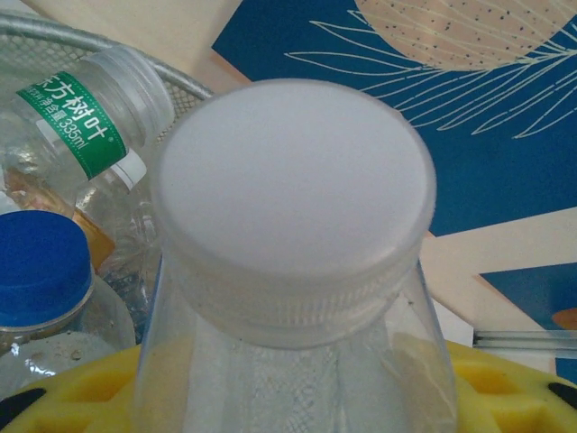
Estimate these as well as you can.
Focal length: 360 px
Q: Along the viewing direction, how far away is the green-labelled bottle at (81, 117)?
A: 13.1cm.
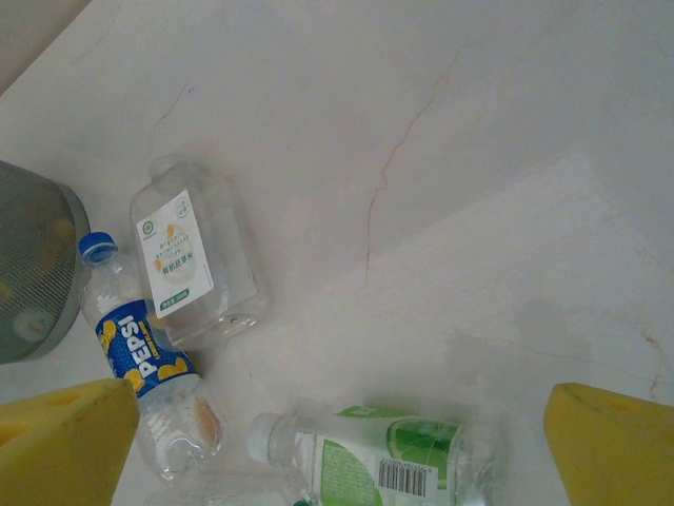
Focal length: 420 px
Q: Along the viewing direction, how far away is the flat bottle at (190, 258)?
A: 31.3cm.
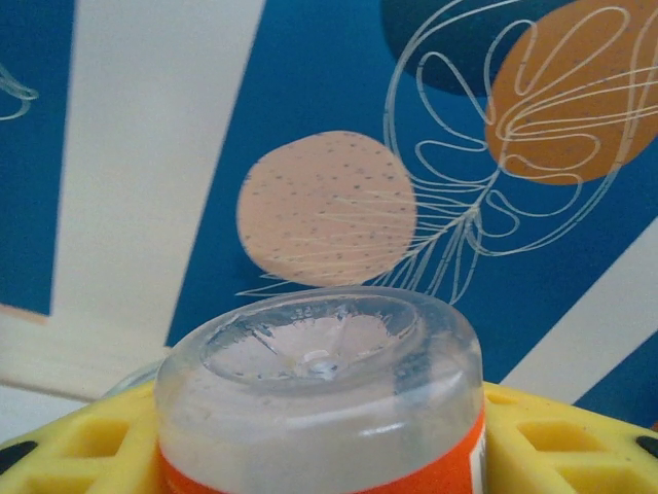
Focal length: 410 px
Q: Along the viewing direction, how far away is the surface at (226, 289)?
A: 43.0cm.
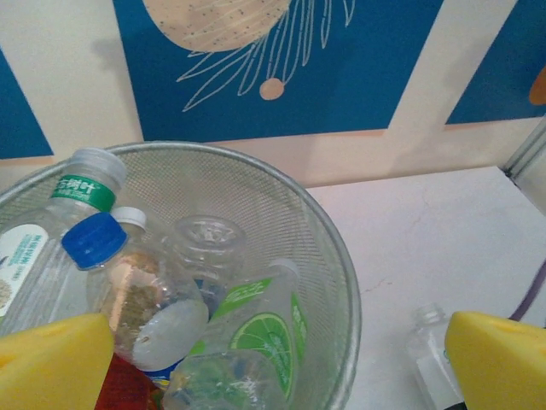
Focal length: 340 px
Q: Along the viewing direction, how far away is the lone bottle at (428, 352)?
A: 42.7cm.
